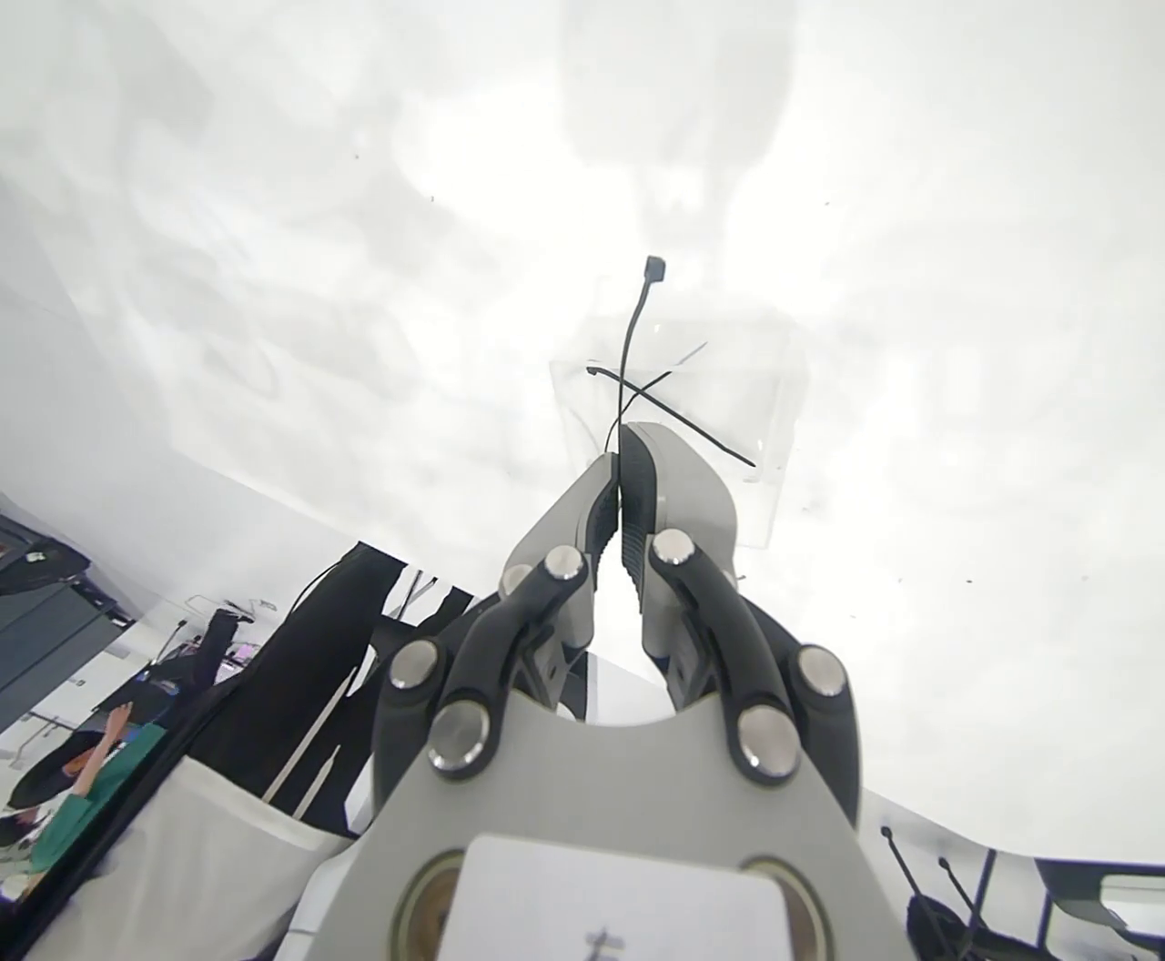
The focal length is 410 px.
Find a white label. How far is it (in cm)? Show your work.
Position in the image: (528, 899)
Opposite edges: (454, 898), (782, 898)
Apparent size = 782 - 454 = 328 px
True size ≈ 3.8 cm
Distance from the camera = focal length × true size / apparent size = 410 × 3.8 / 328 = 4.8 cm
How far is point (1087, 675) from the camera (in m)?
0.239
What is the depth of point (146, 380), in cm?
30.2
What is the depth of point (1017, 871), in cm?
205.8
